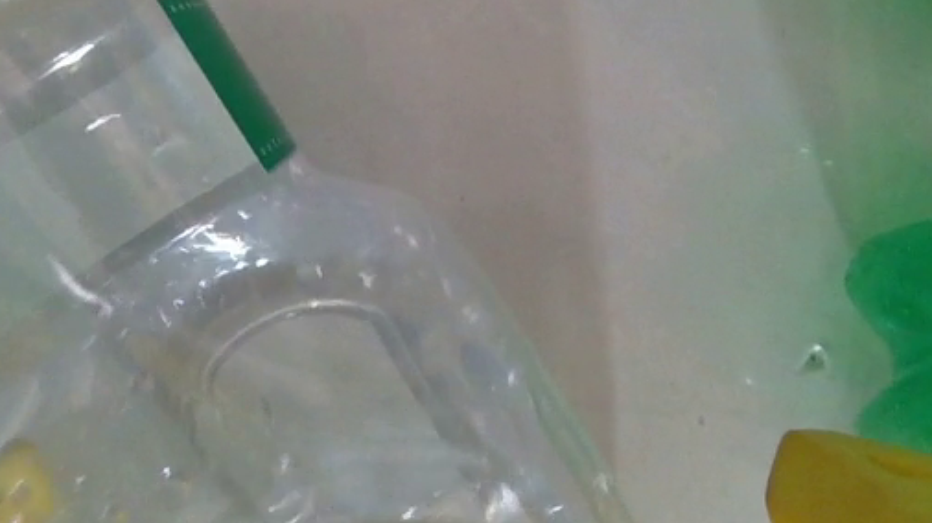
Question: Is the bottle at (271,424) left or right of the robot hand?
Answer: left

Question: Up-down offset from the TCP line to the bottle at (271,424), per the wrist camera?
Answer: up by 0.3 cm

